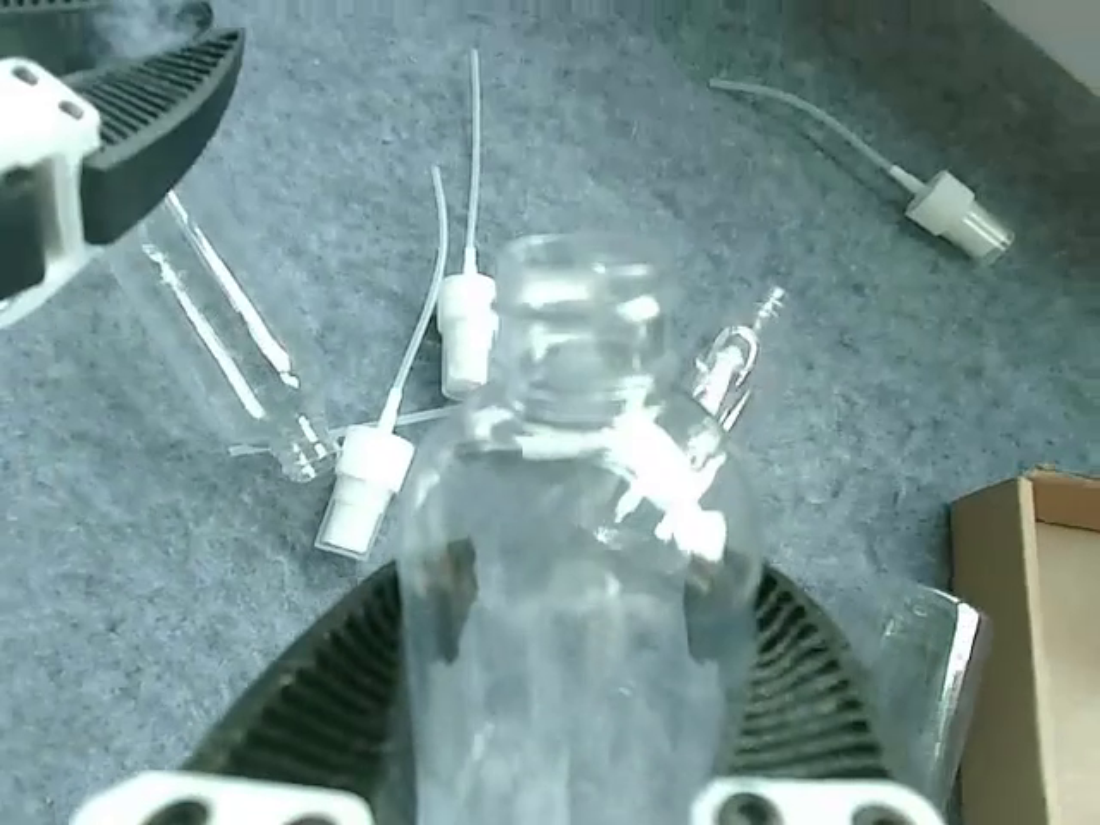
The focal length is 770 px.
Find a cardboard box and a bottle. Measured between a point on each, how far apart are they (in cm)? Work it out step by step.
Cardboard box: pixel (1025, 533), depth ≈ 25.8 cm
Bottle: pixel (243, 370), depth ≈ 27.1 cm
Offset in the image plane ≈ 27.0 cm
Depth offset = 27.1 - 25.8 = 1.3 cm
Distance = sqrt(offset in the image plane^2 + depth offset^2) = sqrt(27.0^2 + 1.3^2) = 27.0 cm
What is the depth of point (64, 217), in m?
0.15
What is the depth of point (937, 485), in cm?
30.5
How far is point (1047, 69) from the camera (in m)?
0.39
